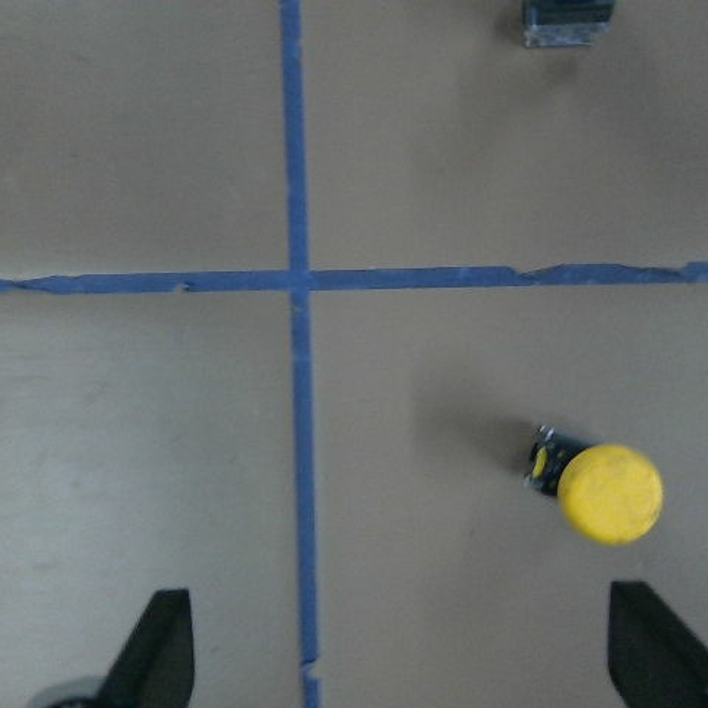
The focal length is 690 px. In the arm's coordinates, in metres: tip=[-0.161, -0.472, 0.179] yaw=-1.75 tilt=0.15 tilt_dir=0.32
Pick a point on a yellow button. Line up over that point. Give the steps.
Yellow button: at (609, 487)
Going straight down, the gripper lands at: (400, 480)
Offset right in the picture ≈ 0.081 m
Offset up in the picture ≈ 0.010 m
Picture right, in the arm's axes = (cos(yaw), sin(yaw)) = (cos(-1.75), sin(-1.75)) = (-0.178, -0.984)
Picture up, in the arm's axes = (-sin(yaw), cos(yaw)) = (0.984, -0.178)
Move = offset right × picture right + offset up × picture up = 0.081 × (-0.178, -0.984) + 0.010 × (0.984, -0.178) = (-0.005, -0.081) m
Target = tip + move = (-0.161, -0.472) + (-0.005, -0.081) = (-0.166, -0.553) m
Length of the move = √((-0.005)² + (-0.081)²) = 0.081 m
Lined up before the move (within 0.02 m)? 0.081 ≥ 0.02, so no
